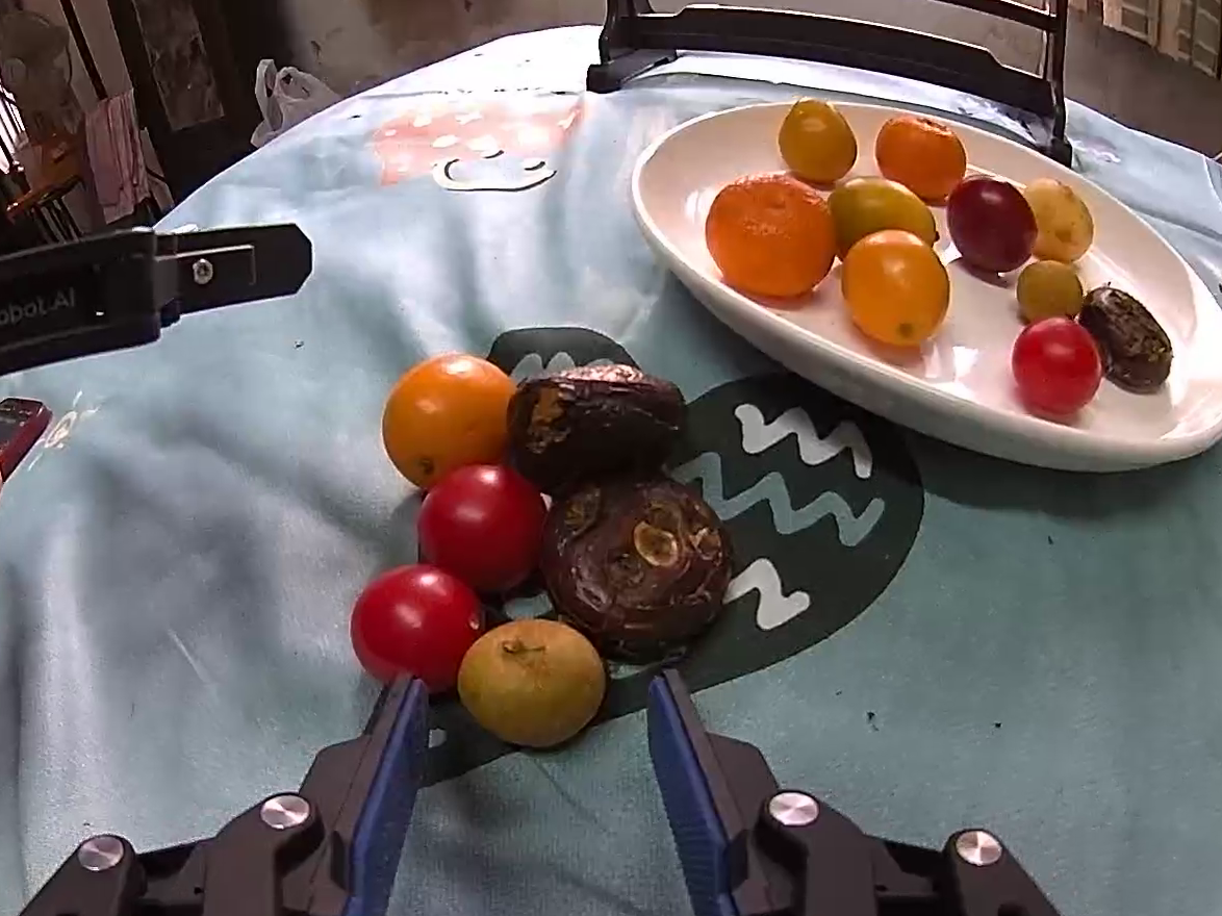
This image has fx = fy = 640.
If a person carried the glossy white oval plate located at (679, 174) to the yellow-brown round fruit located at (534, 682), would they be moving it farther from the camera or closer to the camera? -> closer
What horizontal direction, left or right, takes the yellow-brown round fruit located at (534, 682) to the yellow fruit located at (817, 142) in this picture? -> right
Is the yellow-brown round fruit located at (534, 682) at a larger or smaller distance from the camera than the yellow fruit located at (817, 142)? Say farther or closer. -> closer
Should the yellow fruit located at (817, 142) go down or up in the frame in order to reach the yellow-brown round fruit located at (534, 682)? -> down
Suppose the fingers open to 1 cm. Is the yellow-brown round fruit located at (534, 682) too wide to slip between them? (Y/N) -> Y
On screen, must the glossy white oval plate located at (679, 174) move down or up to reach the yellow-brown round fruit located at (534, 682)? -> down
